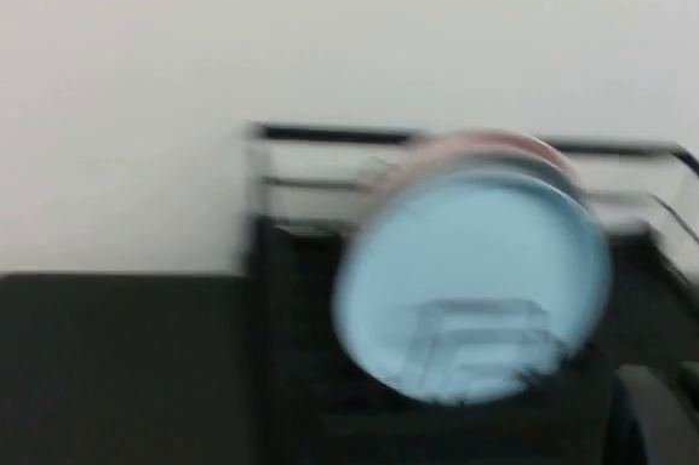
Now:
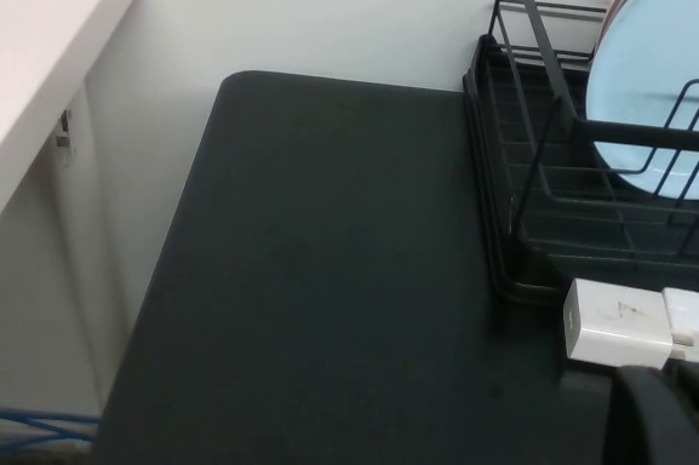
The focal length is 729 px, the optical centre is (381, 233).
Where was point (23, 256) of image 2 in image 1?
out of view
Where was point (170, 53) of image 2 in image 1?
out of view
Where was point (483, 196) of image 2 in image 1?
[255, 423]
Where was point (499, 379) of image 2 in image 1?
out of view
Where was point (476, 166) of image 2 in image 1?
[250, 381]
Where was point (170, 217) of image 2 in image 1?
out of view
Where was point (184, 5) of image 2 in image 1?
out of view
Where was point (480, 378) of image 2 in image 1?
out of view
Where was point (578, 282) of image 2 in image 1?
out of view
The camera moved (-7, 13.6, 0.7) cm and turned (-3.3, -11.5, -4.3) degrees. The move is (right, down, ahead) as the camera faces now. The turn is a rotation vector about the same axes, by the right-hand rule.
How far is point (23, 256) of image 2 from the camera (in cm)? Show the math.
Same point in image 1: out of view, so can't triangulate
Estimated depth ~ 82.6 cm
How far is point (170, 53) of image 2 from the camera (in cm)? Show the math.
Same point in image 1: out of view, so can't triangulate
Estimated depth ~ 70.6 cm
